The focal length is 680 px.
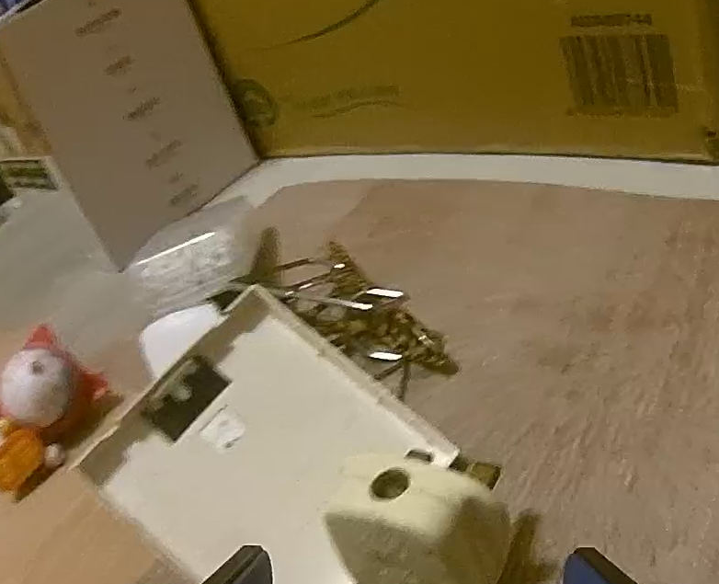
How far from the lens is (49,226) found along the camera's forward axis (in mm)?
567

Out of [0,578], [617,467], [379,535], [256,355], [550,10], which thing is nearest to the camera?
[379,535]

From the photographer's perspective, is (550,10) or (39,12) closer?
(550,10)

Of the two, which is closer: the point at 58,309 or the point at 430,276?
the point at 430,276

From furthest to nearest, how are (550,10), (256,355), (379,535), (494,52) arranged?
(494,52) → (550,10) → (256,355) → (379,535)

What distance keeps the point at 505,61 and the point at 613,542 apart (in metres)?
0.250

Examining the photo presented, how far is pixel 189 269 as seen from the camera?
0.318 m

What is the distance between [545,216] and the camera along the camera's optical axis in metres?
0.316

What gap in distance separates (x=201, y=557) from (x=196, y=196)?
316mm

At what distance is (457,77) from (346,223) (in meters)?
0.101

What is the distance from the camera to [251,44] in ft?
1.412

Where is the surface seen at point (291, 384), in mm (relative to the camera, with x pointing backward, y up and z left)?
(-221, -30, 22)

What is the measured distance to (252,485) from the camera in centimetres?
20.1

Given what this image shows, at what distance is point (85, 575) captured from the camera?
0.233m

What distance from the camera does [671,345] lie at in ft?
0.738

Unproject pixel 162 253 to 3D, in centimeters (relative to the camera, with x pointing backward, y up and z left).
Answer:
(-32.0, 2.0, 9.4)

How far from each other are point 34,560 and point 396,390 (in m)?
0.167

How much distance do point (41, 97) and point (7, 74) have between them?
0.027 meters

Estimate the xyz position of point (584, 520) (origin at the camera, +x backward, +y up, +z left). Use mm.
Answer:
(-185, -65, -65)

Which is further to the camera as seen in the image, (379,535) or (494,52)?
(494,52)

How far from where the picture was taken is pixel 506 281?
0.287 metres

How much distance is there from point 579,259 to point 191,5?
0.315 metres

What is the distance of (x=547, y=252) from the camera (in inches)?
11.56
